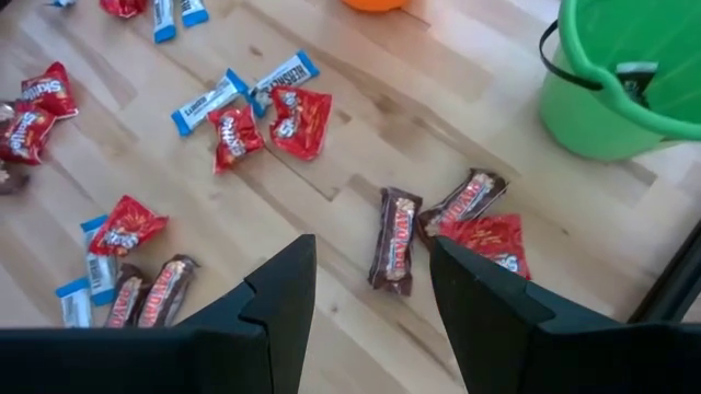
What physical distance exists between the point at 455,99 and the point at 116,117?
0.408m

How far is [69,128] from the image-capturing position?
446 millimetres

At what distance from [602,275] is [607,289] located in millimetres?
13

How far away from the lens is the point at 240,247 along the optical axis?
0.379m

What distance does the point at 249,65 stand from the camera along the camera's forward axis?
0.431 m

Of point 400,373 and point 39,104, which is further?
point 39,104

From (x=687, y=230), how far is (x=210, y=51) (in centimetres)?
54.1

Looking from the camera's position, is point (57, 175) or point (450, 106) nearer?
point (450, 106)

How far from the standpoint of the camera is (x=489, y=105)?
0.378m

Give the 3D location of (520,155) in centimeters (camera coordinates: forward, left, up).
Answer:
(36.1, -17.4, 4.0)

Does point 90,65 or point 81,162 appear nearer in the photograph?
point 81,162

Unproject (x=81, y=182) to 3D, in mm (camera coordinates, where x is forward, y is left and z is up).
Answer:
(425, 322, 15)

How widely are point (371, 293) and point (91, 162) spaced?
1.215ft

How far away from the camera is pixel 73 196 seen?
1.381 feet

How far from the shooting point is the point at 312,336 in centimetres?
34.8

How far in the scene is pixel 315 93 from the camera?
1.318ft

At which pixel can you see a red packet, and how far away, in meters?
(489, 236), 0.337 meters

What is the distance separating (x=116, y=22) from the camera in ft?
1.566
